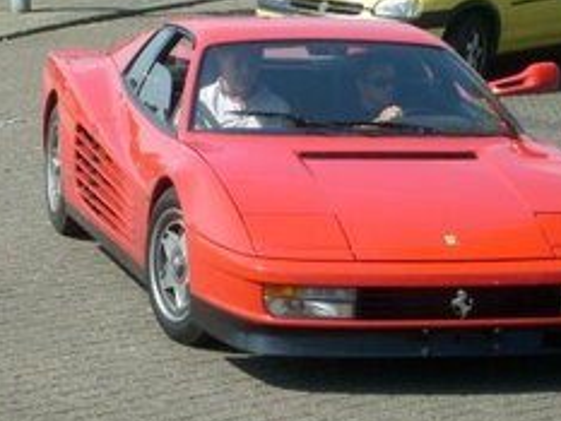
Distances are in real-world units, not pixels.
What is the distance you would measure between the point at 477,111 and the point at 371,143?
2.49 feet

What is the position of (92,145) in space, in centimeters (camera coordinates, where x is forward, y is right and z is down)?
(1111, -92, -32)

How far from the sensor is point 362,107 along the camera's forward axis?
33.9 ft

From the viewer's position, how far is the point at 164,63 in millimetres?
10941

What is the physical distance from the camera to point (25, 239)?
39.0 feet

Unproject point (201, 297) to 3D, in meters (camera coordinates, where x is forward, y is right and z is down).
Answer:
(9.20, -0.32, 0.35)

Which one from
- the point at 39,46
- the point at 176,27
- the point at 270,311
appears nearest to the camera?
the point at 270,311

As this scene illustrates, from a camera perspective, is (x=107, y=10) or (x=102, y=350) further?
(x=107, y=10)

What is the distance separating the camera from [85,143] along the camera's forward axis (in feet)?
36.9

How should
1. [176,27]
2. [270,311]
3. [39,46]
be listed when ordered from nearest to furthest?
[270,311] < [176,27] < [39,46]

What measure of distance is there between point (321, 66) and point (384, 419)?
8.00 feet

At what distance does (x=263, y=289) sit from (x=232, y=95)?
67.6 inches

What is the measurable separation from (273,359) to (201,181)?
80 centimetres

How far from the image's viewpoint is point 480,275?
8.89 meters

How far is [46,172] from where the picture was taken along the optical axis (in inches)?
477

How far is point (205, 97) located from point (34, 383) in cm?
190

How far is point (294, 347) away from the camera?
349 inches

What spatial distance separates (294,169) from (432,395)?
1.20 meters

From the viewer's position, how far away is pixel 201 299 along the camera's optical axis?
9.20 m

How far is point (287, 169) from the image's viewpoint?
9.56m

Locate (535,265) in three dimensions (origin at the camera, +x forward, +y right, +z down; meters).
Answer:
(9.00, 1.01, 0.22)

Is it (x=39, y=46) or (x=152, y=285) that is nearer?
(x=152, y=285)

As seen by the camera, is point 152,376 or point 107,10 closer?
point 152,376
